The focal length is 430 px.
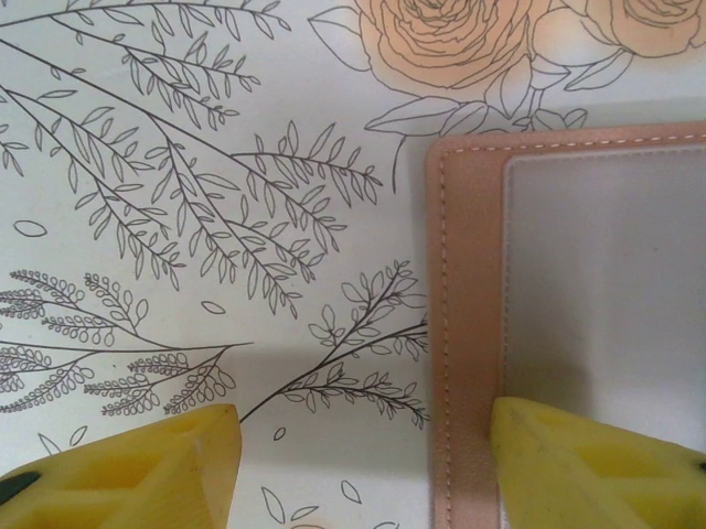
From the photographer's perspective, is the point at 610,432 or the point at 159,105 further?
the point at 159,105

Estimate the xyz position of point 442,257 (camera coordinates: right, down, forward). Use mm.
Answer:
(18, -2, 92)

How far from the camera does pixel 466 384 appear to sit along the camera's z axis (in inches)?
3.76

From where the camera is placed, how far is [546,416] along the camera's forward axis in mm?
80

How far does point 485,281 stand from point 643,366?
1.55 inches

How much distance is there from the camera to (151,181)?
0.316 ft

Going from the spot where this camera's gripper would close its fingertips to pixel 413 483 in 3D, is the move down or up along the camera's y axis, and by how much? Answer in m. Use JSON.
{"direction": "down", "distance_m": 0.017}

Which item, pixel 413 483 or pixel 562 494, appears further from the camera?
pixel 413 483

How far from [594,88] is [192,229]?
0.09 meters

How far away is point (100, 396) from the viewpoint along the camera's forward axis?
10.5 centimetres

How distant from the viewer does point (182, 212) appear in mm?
97

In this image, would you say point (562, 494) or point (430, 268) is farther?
point (430, 268)

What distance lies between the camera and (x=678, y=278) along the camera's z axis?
0.292 ft

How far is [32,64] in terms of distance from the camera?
3.74 inches

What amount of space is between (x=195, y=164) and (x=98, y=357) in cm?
5.3

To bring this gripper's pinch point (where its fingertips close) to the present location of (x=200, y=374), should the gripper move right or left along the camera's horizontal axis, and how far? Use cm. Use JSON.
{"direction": "left", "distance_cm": 3.9}

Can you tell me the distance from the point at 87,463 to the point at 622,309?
0.10 m

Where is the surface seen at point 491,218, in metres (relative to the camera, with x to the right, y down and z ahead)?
(0.028, -0.010, 0.089)

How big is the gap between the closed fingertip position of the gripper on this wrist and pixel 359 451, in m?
0.01

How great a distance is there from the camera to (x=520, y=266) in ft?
0.30

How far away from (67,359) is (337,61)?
0.10m

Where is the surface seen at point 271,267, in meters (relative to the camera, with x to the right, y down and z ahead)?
(-0.019, 0.000, 0.097)

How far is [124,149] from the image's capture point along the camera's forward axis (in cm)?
9.6

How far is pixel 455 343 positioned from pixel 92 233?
0.285ft

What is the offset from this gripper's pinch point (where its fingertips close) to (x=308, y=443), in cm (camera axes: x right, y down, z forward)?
(-1.3, 0.8, 0.8)
